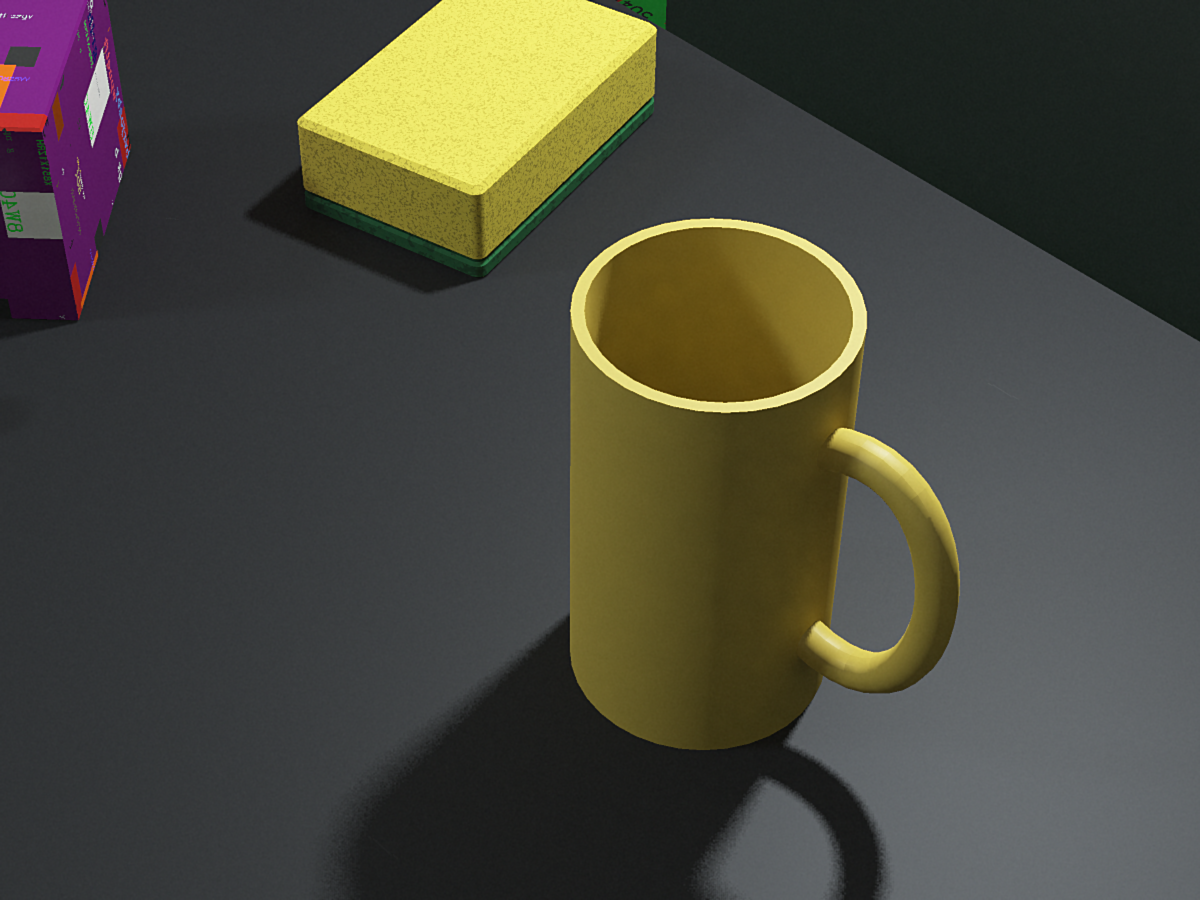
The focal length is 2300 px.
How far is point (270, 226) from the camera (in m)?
0.713
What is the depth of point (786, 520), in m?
0.517
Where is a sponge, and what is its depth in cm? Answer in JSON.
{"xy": [477, 124], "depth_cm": 69.5}
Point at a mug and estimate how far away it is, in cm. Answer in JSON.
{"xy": [728, 486], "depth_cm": 50.4}
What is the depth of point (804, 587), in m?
0.539
